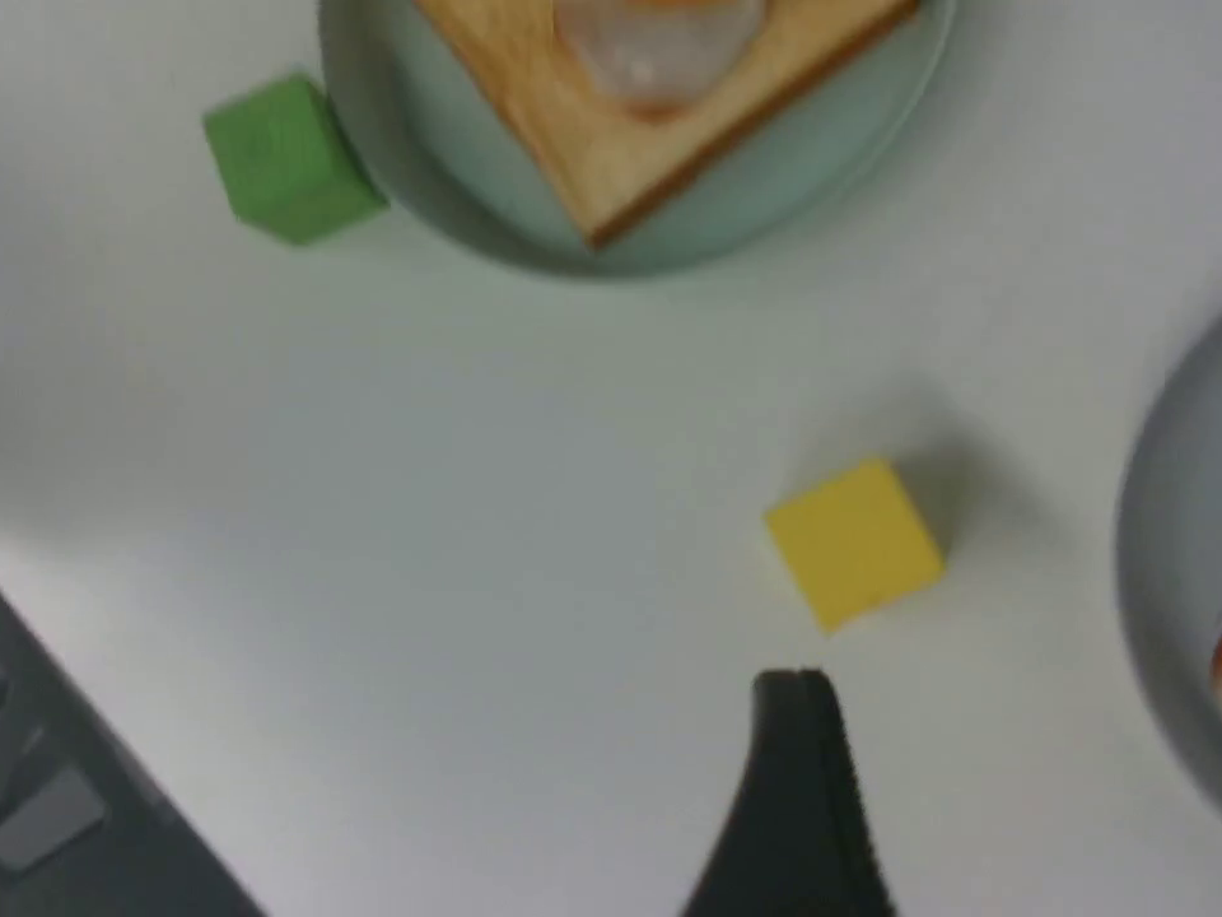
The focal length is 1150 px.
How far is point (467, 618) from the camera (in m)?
0.346
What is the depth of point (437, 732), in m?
0.346
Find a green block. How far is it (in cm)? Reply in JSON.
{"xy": [303, 192], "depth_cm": 33.5}
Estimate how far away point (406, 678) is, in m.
0.349
